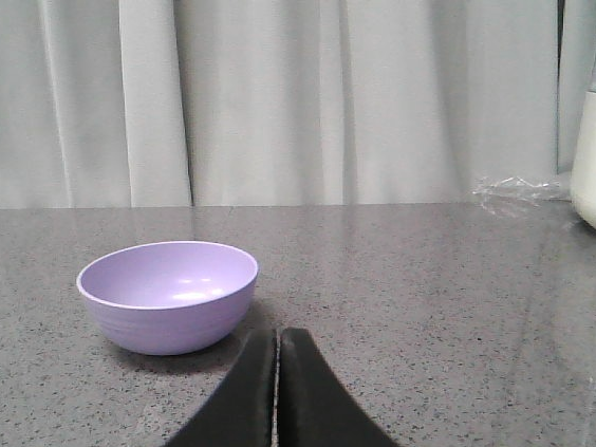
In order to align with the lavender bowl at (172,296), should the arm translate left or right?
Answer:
left
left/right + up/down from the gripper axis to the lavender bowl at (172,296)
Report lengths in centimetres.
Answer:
left by 8.7; down by 13.5
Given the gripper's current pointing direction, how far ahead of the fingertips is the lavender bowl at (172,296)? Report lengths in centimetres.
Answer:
30.0
